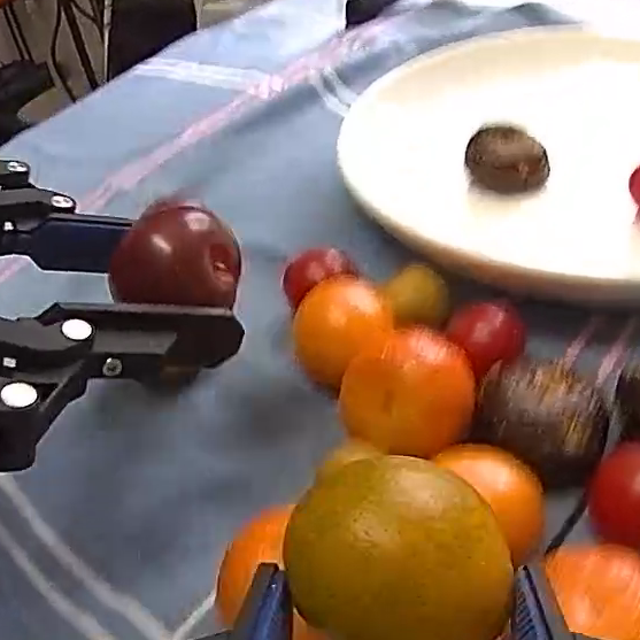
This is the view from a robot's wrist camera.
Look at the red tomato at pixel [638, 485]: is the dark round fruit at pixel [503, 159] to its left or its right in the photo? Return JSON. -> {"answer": "left"}
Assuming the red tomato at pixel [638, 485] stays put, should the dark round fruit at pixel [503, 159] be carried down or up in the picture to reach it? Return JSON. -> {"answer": "down"}
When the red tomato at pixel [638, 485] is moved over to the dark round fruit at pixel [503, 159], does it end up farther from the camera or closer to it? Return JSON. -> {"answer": "farther"}
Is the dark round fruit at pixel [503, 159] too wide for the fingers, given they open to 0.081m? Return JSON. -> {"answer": false}
